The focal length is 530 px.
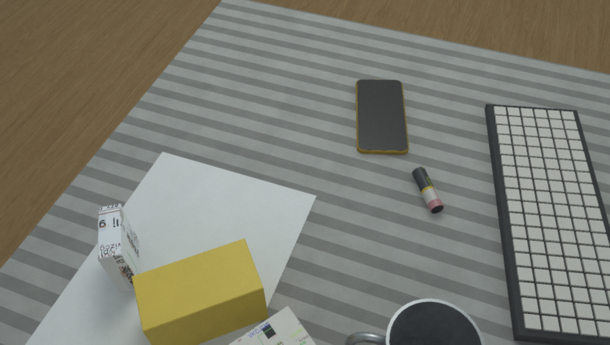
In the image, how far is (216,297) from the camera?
523 millimetres

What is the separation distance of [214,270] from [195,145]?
0.864 ft

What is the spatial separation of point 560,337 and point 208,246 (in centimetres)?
40.8

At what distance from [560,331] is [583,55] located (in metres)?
1.74

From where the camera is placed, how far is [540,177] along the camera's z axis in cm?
68.6

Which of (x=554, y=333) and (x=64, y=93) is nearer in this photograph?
(x=554, y=333)

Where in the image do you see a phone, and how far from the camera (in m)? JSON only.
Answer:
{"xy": [380, 117], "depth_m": 0.772}

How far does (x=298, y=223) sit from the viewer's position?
66.5 centimetres

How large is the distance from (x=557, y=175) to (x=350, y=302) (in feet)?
1.07

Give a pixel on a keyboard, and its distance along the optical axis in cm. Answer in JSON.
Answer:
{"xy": [550, 226], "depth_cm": 63.9}

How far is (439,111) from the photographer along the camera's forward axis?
31.05 inches

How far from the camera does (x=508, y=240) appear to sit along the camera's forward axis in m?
0.63

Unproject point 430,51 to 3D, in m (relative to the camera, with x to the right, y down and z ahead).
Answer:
(0.210, -0.203, 0.878)

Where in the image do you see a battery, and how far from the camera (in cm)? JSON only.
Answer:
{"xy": [427, 190], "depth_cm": 67.5}

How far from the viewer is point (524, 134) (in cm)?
73.8

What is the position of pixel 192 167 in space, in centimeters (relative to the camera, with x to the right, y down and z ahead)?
(-15.6, -0.6, 72.6)

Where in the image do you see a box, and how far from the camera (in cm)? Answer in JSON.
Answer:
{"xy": [118, 246], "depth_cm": 55.6}

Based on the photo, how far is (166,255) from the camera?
64.0cm

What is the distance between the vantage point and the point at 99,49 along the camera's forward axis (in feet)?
6.77

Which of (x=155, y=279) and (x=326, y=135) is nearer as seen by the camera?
(x=155, y=279)

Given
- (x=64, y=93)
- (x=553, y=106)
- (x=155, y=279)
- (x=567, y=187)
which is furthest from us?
(x=64, y=93)
